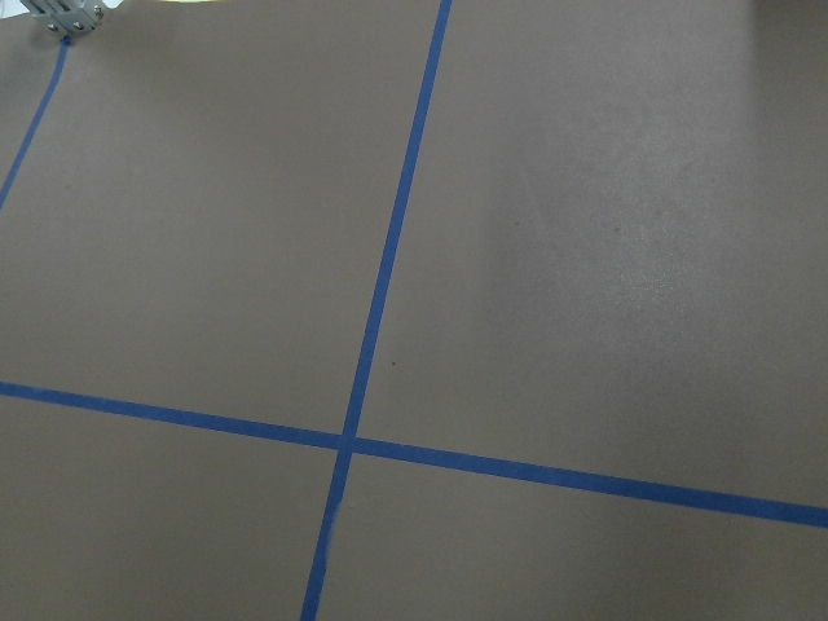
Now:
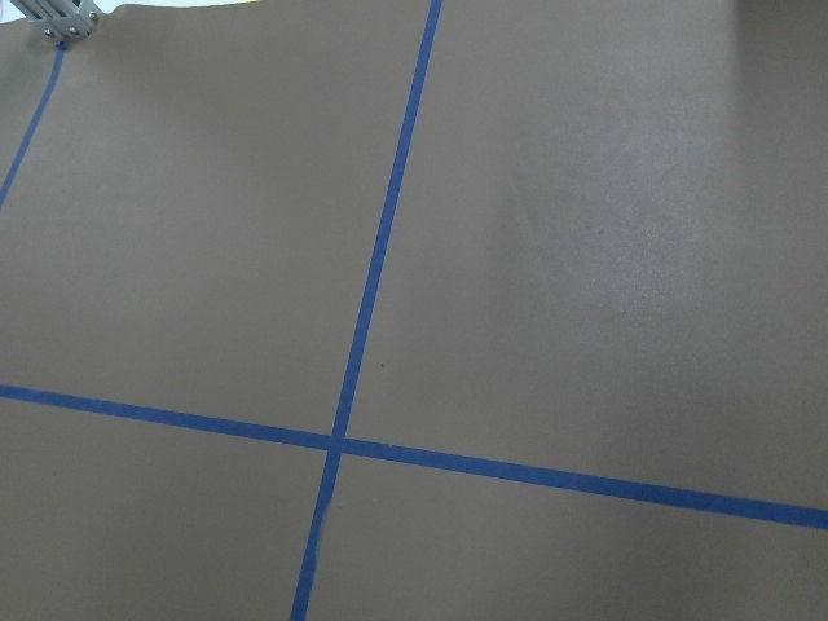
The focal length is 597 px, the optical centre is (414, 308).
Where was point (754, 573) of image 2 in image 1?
out of view
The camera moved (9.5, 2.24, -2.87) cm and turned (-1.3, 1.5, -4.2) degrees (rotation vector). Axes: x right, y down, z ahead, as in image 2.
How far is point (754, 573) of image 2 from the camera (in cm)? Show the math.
Match in image 1: out of view, so can't triangulate
Depth ~ 31.7 cm
